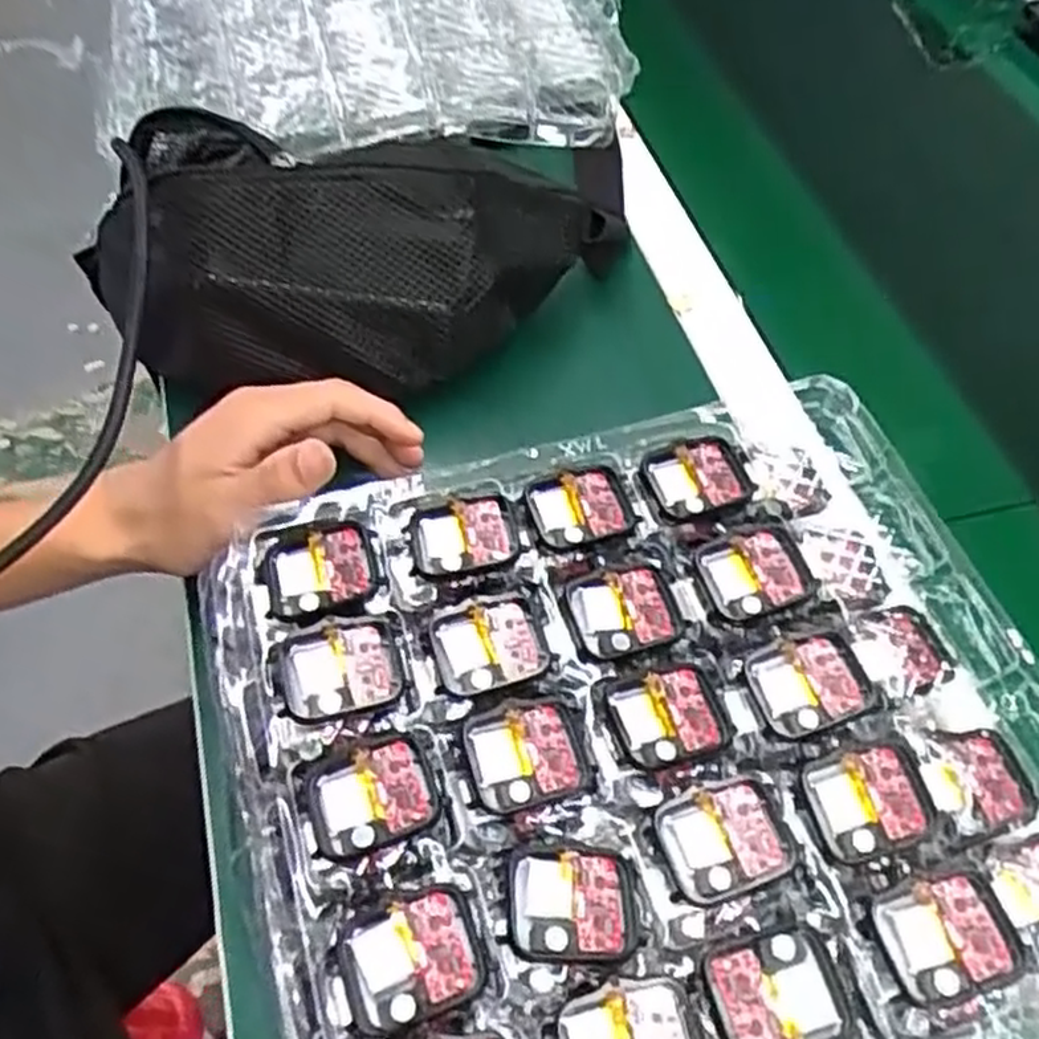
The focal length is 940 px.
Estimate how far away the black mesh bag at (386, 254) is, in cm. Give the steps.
Edge pixels: (100, 219), (616, 258)
Physical size ~ 27.6 cm
Apparent size = sqrt((616 - 100)**2 + (258 - 219)**2) = 517 px
Distance from the camera = focal length * physical size / apparent size = 940 * 27.6 / 517 = 50.2 cm
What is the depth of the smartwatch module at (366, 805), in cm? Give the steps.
Edge pixels: (312, 821), (430, 776)
Physical size ~ 4.4 cm
Apparent size = sqrt((430 - 312)**2 + (821 - 776)**2) = 126 px
Distance from the camera = focal length * physical size / apparent size = 940 * 4.4 / 126 = 32.8 cm
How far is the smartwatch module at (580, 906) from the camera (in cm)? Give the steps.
Edge pixels: (509, 907), (633, 907)
Physical size ~ 4.1 cm
Apparent size = 633 - 509 = 124 px
Distance from the camera = focal length * physical size / apparent size = 940 * 4.1 / 124 = 31.1 cm
